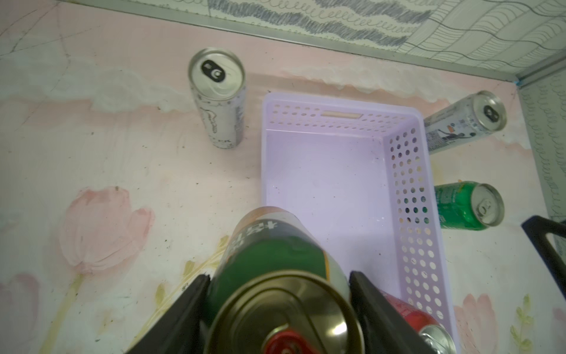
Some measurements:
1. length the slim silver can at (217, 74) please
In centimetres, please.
It comes to about 12.6 centimetres.
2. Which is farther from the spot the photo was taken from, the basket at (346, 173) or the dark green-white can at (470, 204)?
My answer is the basket.
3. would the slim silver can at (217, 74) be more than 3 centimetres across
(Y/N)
Y
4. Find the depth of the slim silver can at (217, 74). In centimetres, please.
The depth is 19.3 centimetres.
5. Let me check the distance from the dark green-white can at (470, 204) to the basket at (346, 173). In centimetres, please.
Close to 16.7 centimetres.
